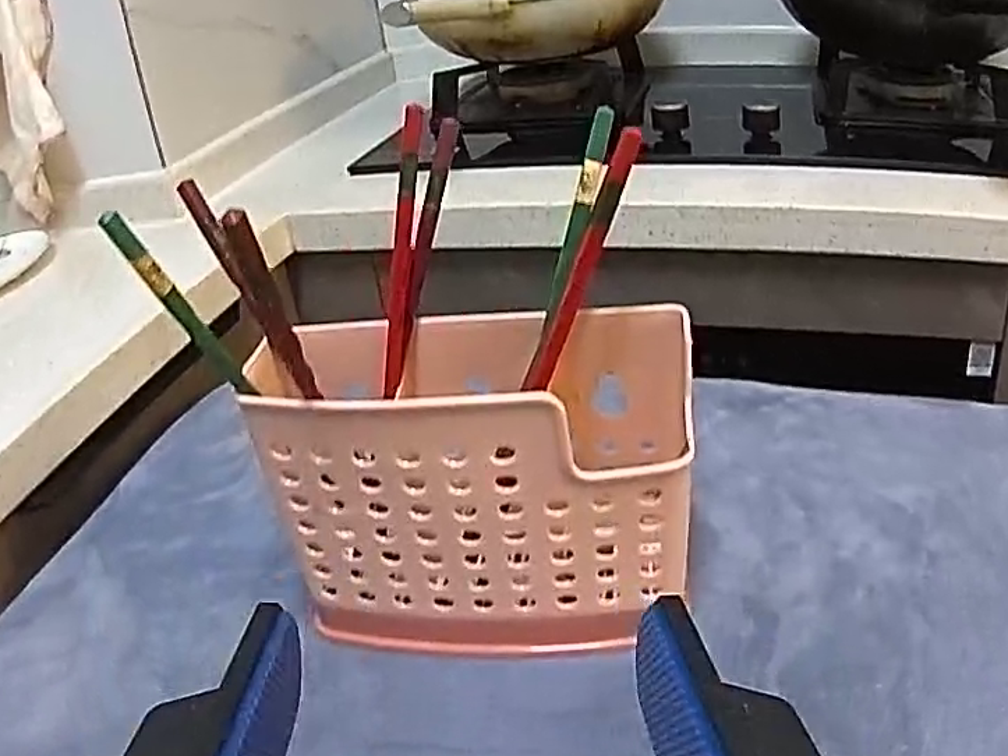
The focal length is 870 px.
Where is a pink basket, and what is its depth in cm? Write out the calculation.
Location: (459, 516)
Edges: (276, 496), (689, 474)
Apparent span = sqrt((689 - 276)**2 + (496 - 474)**2) = 414 px
True span ~ 17.7 cm
Distance from the camera = focal length * true span / apparent span = 870 * 17.7 / 414 = 37.2 cm
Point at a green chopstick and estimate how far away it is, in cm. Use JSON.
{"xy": [149, 271], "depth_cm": 29.8}
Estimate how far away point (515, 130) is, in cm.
92.4
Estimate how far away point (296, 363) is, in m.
0.38
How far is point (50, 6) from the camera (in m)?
0.77
